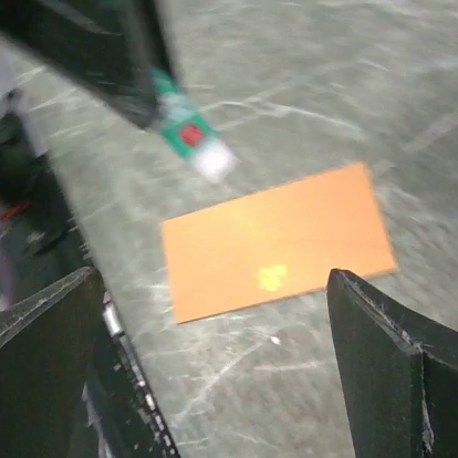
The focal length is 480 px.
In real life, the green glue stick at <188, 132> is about 4.3 cm long.
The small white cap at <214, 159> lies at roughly 21.0 cm from the camera.
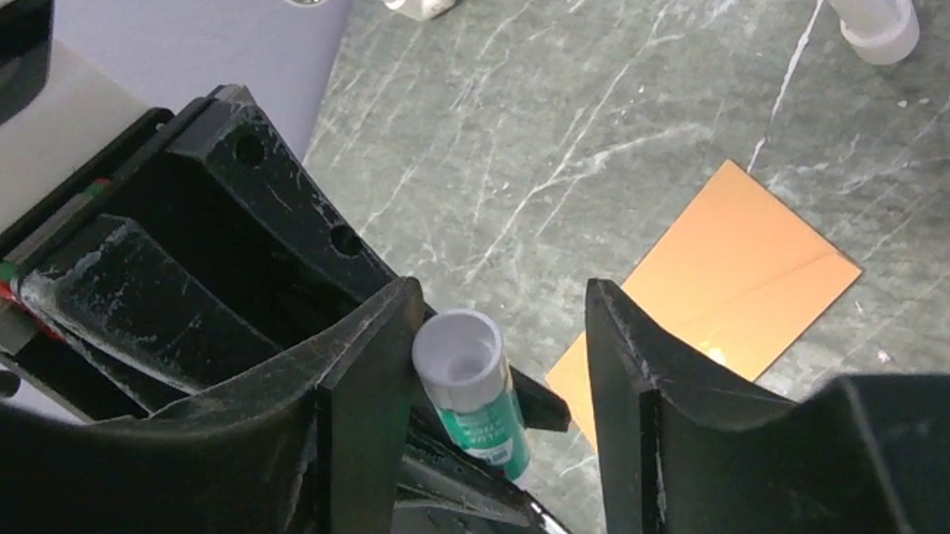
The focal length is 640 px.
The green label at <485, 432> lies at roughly 14.8 cm from the camera.
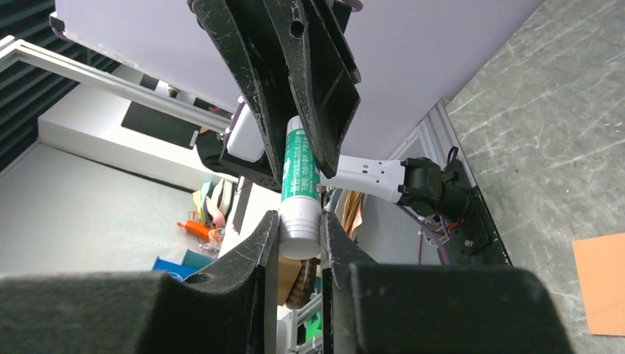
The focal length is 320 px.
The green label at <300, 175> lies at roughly 15.3 cm from the camera.
